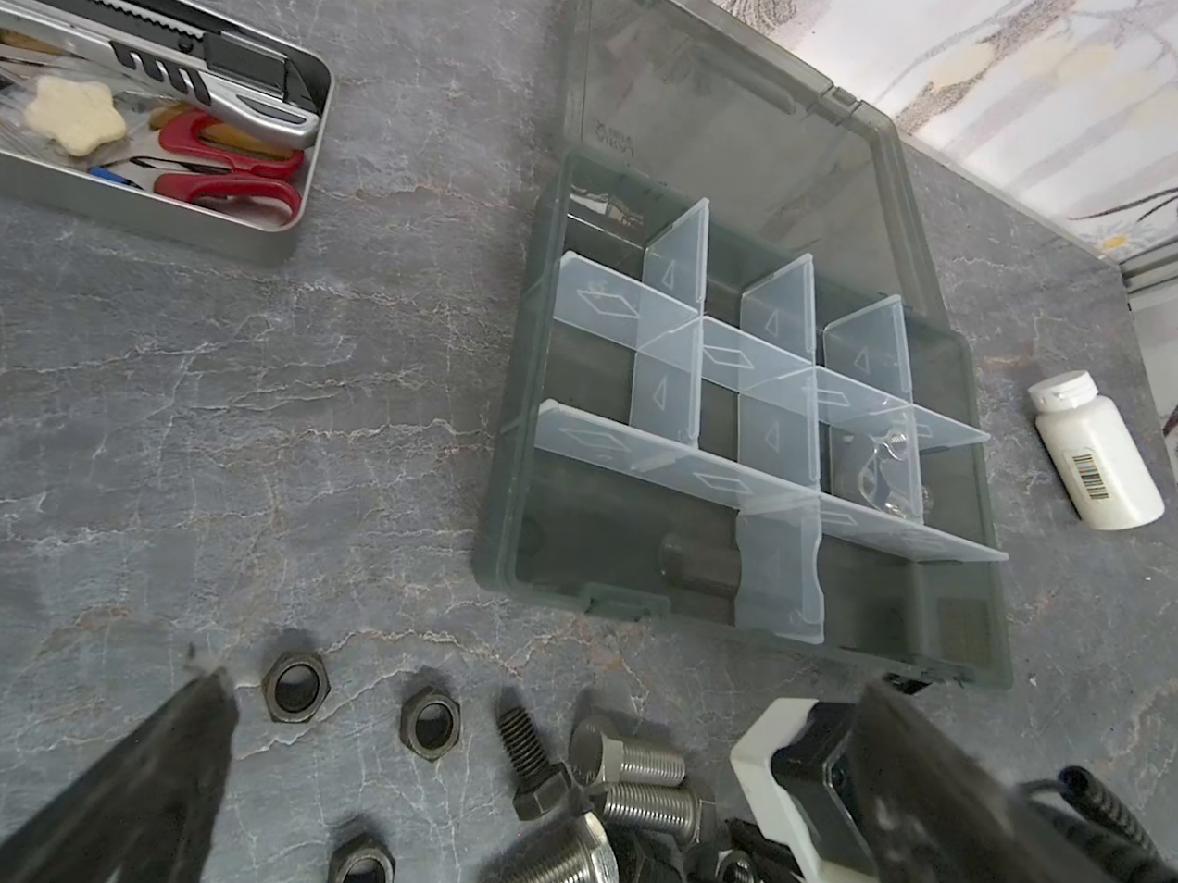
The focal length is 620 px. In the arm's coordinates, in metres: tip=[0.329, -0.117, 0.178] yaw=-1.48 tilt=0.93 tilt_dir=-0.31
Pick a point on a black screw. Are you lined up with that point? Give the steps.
Black screw: at (530, 755)
Going straight down, the gripper lands at: (329, 646)
Gap right in the image ≈ 0.077 m
Gap up in the image ≈ -0.037 m
Image right, in the arm's axes = (cos(yaw), sin(yaw)) = (cos(-1.48), sin(-1.48)) = (0.091, -0.996)
Image up, in the arm's axes = (-sin(yaw), cos(yaw)) = (0.996, 0.091)
Move = gap right × image right + gap up × image up = 0.077 × (0.091, -0.996) + (-0.037) × (0.996, 0.091) = (-0.030, -0.080) m
Target = tip + move = (0.329, -0.117) + (-0.030, -0.080) = (0.299, -0.197) m
Distance to move = √((-0.030)² + (-0.080)²) = 0.085 m
Lined up (within 0.02 m)? 0.085 ≥ 0.02, so no
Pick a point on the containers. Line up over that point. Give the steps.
Containers: at (875, 462)
Going straight down, the gripper lands at: (329, 646)
Gap right in the image ≈ 0.280 m
Gap up in the image ≈ 0.084 m
Image right, in the arm's axes = (cos(yaw), sin(yaw)) = (cos(-1.48), sin(-1.48)) = (0.091, -0.996)
Image up, in the arm's axes = (-sin(yaw), cos(yaw)) = (0.996, 0.091)
Move = gap right × image right + gap up × image up = 0.280 × (0.091, -0.996) + 0.084 × (0.996, 0.091) = (0.109, -0.271) m
Target = tip + move = (0.329, -0.117) + (0.109, -0.271) = (0.438, -0.388) m
Distance to move = √(0.109² + (-0.271)²) = 0.292 m
Lined up already (within 0.02 m)? 0.292 ≥ 0.02, so no
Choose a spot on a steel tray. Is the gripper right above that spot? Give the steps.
Steel tray: at (17, 178)
Going straight down, the gripper lands at: (329, 646)
Gap right in the image ≈ -0.127 m
Gap up in the image ≈ 0.147 m
Image right, in the arm's axes = (cos(yaw), sin(yaw)) = (cos(-1.48), sin(-1.48)) = (0.091, -0.996)
Image up, in the arm's axes = (-sin(yaw), cos(yaw)) = (0.996, 0.091)
Move = gap right × image right + gap up × image up = -0.127 × (0.091, -0.996) + 0.147 × (0.996, 0.091) = (0.135, 0.140) m
Target = tip + move = (0.329, -0.117) + (0.135, 0.140) = (0.464, 0.023) m
Distance to move = √(0.135² + 0.140²) = 0.194 m
Lined up (within 0.02 m)? 0.194 ≥ 0.02, so no
